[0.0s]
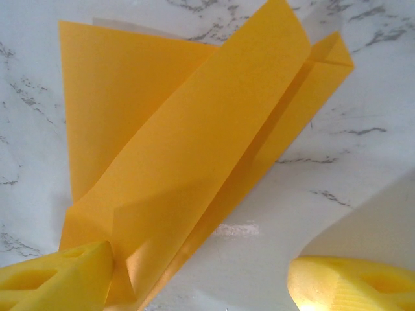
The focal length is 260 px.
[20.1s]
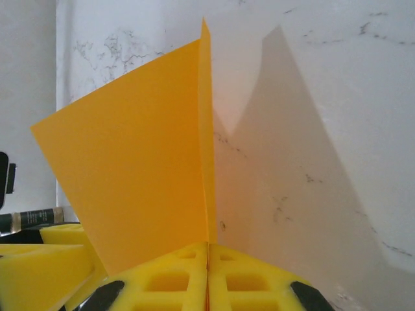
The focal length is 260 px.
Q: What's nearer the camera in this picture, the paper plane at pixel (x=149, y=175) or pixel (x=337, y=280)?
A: pixel (x=337, y=280)
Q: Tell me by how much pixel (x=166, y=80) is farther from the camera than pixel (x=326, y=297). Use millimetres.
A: 32 millimeters
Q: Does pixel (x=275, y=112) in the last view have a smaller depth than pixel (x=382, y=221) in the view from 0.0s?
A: no
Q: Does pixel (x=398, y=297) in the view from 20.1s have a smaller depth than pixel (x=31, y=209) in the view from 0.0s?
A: yes
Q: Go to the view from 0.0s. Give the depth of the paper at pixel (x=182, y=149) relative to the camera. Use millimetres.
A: 79 millimeters
